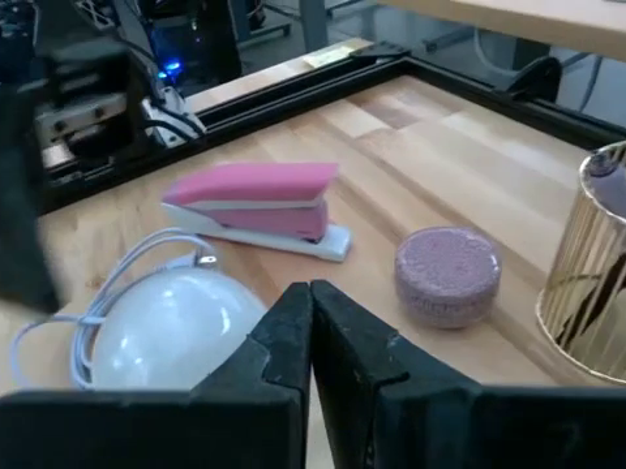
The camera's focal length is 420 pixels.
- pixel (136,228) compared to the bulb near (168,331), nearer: the bulb near (168,331)
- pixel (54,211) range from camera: 0.425 m
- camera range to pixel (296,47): 2.461 m
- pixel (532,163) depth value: 0.377 m
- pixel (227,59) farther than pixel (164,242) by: 2.044 m
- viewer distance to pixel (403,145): 0.425 m
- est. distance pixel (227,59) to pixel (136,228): 2.267 m
